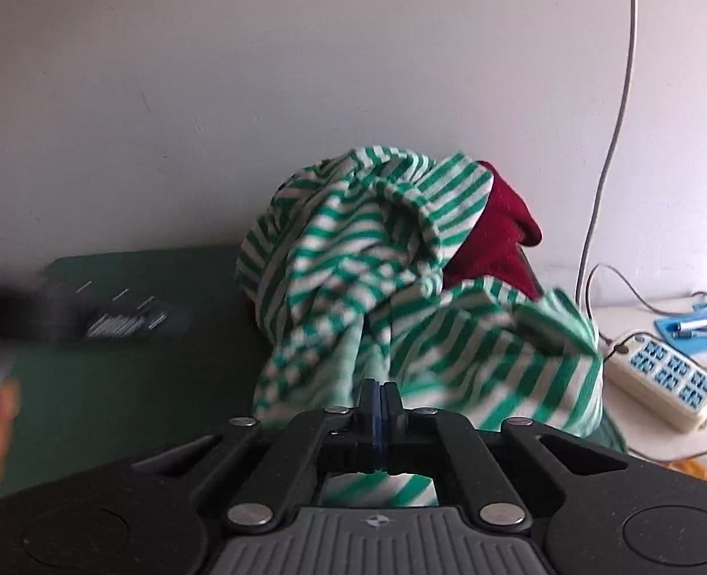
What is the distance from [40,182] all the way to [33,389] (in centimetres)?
40.7

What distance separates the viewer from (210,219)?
60.6 centimetres

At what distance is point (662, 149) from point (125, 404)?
0.74 metres

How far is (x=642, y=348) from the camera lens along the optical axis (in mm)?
463

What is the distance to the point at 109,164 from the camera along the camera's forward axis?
1.867ft

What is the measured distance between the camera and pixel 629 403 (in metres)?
0.43

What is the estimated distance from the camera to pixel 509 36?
44.3 cm

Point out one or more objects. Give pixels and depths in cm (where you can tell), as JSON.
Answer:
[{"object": "dark red garment", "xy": [503, 231]}, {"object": "green-and-white striped garment", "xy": [393, 306]}, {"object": "green table mat", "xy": [141, 399], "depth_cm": 36.0}]

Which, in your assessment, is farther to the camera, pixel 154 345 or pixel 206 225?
pixel 206 225

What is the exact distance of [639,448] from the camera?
0.38m

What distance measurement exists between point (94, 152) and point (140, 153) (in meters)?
0.09

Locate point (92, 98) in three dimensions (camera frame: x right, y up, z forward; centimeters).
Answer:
(-38.8, 28.1, 51.4)

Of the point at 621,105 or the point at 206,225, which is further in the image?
the point at 206,225

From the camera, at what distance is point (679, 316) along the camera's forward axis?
55.2cm

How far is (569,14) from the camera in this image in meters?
0.41

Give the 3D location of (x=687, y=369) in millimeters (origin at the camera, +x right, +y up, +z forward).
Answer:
(418, -100, 420)

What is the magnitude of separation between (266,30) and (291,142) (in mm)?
153

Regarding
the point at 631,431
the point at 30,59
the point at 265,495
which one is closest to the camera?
the point at 265,495
